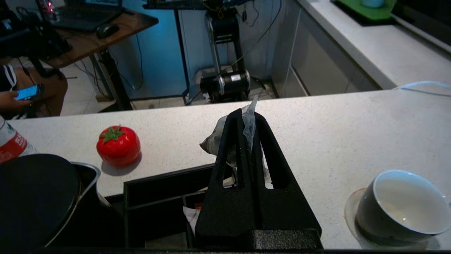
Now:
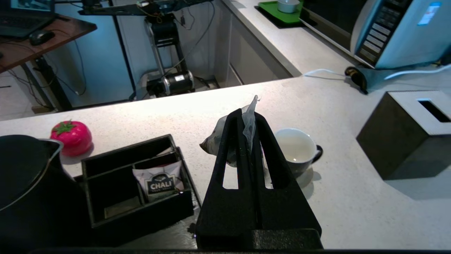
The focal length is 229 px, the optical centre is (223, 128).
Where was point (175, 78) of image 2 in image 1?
[231, 78]
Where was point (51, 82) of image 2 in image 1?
[112, 75]
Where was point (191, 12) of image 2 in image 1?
[256, 6]
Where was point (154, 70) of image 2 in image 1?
[209, 67]
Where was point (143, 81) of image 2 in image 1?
[197, 77]
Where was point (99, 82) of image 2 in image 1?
[155, 76]
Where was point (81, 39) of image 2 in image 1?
[142, 33]
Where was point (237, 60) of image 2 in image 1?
[301, 61]
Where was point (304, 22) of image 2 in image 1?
[398, 18]
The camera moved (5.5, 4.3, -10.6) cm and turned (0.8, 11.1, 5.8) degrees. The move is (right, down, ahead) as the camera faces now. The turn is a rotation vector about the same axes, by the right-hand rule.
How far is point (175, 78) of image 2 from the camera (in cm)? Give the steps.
Same point in image 1: (231, 78)
Lens distortion: small
Corrected for the turn = (231, 78) rotated by (-0.8, -11.1, -5.8) degrees = (181, 82)
Shift in x = 181 - 175 = 6 px, too small to triangulate
Depth ≈ 136.1 cm
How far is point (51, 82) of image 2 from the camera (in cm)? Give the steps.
Same point in image 1: (112, 75)
Lens distortion: small
Corrected for the turn = (112, 75) rotated by (-0.8, -11.1, -5.8) degrees = (46, 87)
Shift in x = 46 - 51 = -5 px, too small to triangulate
Depth ≈ 123.4 cm
